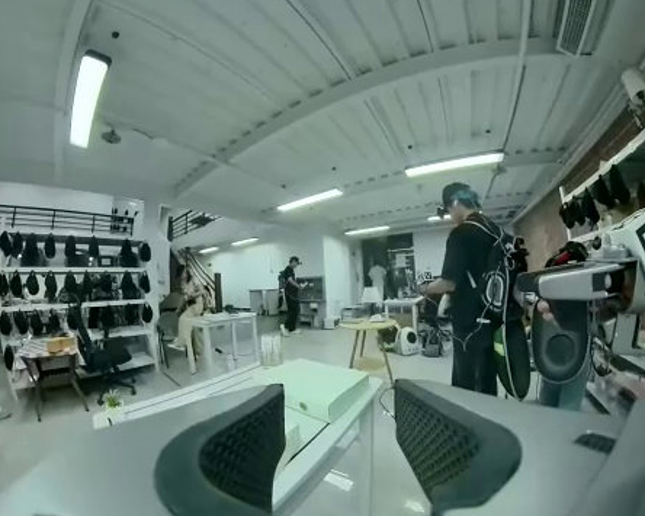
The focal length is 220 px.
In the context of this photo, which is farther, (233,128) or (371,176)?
(371,176)

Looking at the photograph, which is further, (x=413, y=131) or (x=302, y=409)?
(x=413, y=131)

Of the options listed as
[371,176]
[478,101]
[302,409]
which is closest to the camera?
[302,409]

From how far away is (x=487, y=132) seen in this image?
7.083 ft

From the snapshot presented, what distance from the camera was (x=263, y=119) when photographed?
215.7cm

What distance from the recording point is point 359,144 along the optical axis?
2.686 metres

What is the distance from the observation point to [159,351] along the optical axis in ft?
9.169

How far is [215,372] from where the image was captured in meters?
2.516

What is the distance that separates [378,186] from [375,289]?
2.077 meters

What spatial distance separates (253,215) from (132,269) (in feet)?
9.380

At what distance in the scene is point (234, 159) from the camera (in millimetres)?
2550

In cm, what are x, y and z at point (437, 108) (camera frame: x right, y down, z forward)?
(117.9, -159.8, 191.8)

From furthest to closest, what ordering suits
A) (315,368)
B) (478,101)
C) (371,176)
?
(371,176)
(478,101)
(315,368)

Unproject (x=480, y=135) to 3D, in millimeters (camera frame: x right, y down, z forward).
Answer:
(1960, -1596, 2242)

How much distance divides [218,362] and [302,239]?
128.01 inches

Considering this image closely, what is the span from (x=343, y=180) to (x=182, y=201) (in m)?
2.921

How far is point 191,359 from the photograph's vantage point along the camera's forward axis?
250.4cm

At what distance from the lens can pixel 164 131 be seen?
80.65 inches

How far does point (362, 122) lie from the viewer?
2268mm

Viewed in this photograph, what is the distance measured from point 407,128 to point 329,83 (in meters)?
1.114

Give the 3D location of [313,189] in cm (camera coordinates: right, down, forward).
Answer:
(-18.2, -129.1, 408.9)

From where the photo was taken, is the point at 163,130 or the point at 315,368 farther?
the point at 163,130

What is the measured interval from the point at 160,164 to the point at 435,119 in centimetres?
360.4
